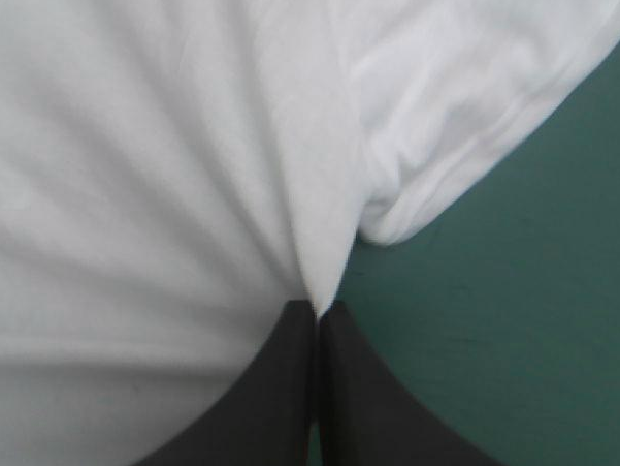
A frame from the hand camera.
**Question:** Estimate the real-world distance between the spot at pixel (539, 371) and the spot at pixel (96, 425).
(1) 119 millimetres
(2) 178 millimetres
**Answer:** (2) 178 millimetres

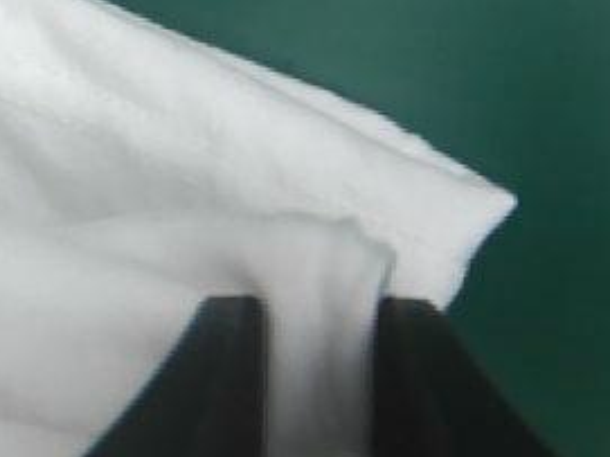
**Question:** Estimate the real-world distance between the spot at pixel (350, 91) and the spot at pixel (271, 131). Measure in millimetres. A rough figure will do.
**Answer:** 19 millimetres

